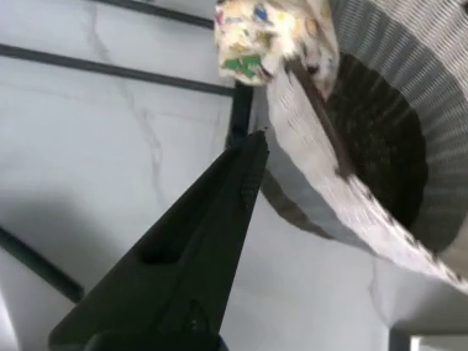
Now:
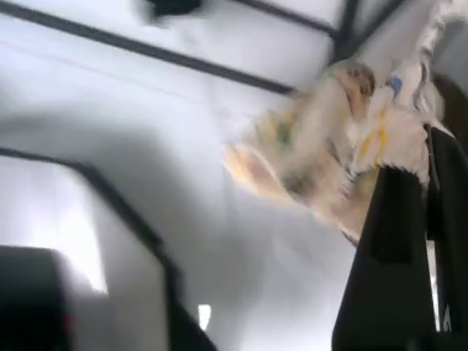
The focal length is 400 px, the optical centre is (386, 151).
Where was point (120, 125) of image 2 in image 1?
[40, 134]
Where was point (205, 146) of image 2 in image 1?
[131, 146]
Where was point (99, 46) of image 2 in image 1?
[11, 63]
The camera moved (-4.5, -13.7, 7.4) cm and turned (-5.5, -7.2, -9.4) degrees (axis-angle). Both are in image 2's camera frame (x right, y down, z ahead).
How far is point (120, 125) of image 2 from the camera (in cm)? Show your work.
Match in image 1: (40, 134)
Lens distortion: too large to triangulate
Depth by eye ≈ 62.7 cm
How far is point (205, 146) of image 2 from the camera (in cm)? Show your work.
Match in image 1: (131, 146)
Lens distortion: small
With the camera's turn undone = (131, 146) rotated by (5.5, 7.2, 9.4) degrees = (201, 74)
Disparity in y = 74 - 146 = -72 px
Pixels from centre = 74 - 151 = -77 px
Depth = (focal length * move down - pixels from centre * move ahead) / disparity = (400 * (-13.7) - (-77) * 7.4) / (-72) = (-5480 - (-569.8)) / (-72) = -4910.2 / (-72) = 68.2 cm
